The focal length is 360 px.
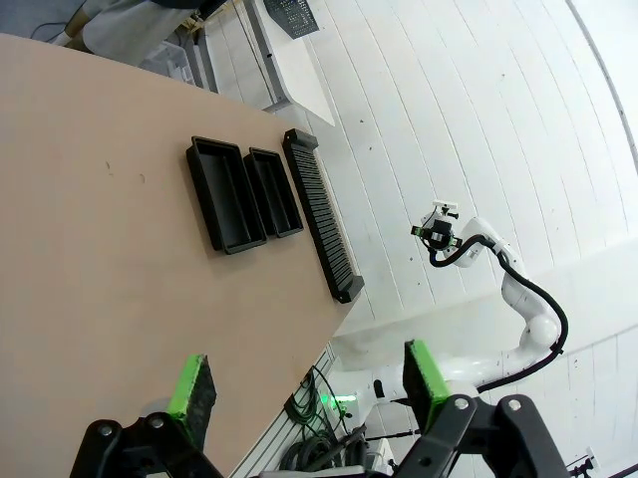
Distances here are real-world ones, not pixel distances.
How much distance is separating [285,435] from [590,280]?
1.908 m

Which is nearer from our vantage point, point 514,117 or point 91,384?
point 91,384

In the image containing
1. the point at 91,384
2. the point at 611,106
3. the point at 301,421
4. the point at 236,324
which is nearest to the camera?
the point at 91,384

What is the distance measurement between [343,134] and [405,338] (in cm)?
127.4

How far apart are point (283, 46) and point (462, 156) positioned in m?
1.153

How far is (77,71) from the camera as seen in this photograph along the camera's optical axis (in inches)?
13.47

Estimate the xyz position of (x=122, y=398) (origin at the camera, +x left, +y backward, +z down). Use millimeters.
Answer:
(200, -306, 157)

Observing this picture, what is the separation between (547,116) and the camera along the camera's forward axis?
1.678 metres

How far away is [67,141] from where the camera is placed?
321 mm

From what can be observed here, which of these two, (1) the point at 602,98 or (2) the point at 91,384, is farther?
(1) the point at 602,98

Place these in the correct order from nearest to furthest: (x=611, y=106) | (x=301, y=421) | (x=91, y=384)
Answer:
(x=91, y=384) < (x=301, y=421) < (x=611, y=106)

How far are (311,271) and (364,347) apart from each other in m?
1.489

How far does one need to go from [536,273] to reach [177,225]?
1.965 metres

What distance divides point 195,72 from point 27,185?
7.047 ft

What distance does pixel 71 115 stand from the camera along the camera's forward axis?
1.083 ft

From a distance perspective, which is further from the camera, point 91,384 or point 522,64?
point 522,64

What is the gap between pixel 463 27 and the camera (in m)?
1.753

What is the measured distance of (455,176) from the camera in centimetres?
188.8

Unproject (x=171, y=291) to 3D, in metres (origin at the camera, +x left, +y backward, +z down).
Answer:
(0.185, -0.428, 0.060)

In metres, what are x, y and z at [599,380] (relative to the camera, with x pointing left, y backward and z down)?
(-1.849, -1.735, 0.902)

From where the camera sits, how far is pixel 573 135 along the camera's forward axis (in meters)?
1.643

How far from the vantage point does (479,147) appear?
1.825 meters

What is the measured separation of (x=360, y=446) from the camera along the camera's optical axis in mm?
1079
